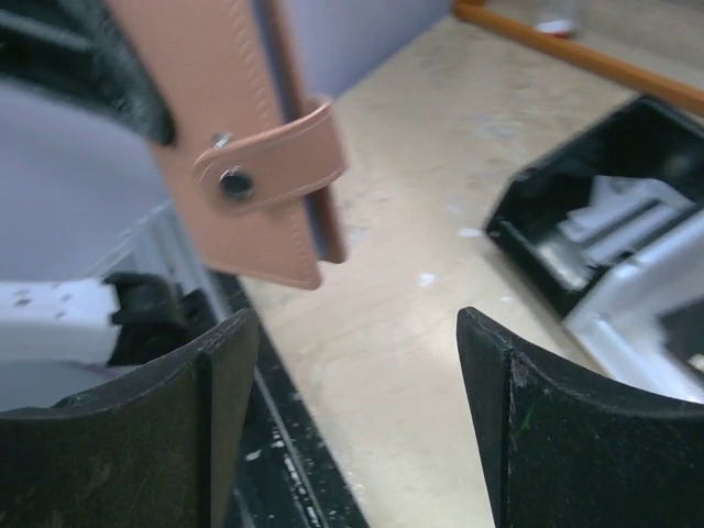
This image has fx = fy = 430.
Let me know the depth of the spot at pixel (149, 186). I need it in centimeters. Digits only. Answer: 64.1
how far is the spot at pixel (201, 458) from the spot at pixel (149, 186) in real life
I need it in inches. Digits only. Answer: 24.9
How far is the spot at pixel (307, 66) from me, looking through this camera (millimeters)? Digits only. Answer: 625
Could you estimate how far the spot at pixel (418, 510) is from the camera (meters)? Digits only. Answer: 0.366
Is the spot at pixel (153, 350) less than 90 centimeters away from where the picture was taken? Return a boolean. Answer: true
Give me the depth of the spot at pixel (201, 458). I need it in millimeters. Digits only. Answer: 97
